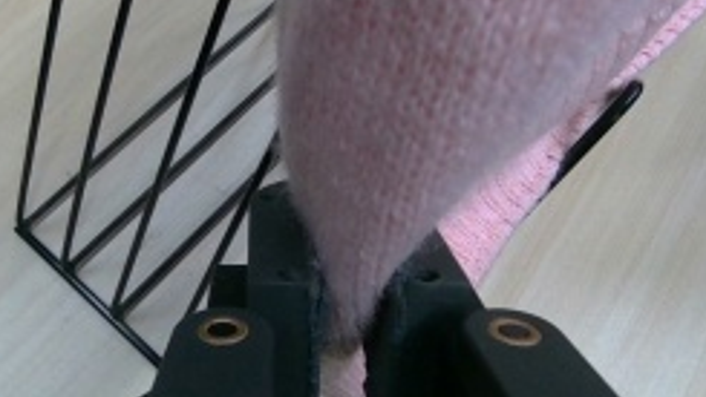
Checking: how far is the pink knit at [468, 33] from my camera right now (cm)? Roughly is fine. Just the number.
7
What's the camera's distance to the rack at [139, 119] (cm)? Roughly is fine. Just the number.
31
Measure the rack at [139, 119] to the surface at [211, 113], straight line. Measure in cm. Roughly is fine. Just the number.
4
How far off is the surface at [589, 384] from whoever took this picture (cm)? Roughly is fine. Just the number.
7
